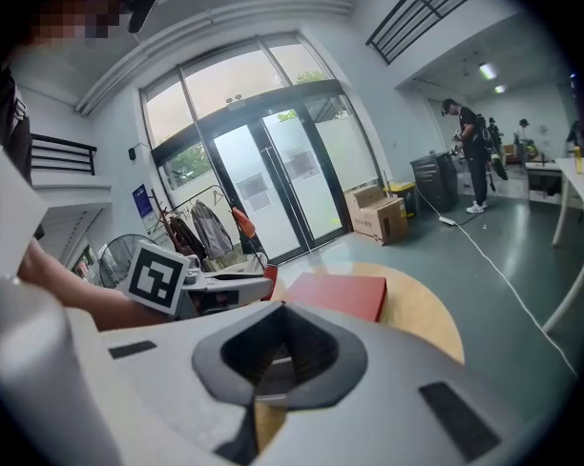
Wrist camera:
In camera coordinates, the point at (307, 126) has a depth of 1.95 m.
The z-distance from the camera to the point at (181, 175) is 1.84 m.
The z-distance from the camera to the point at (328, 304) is 0.30 m.
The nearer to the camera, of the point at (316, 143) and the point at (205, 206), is the point at (205, 206).
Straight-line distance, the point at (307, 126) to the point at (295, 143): 0.36 m.
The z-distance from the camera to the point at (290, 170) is 2.08 m.
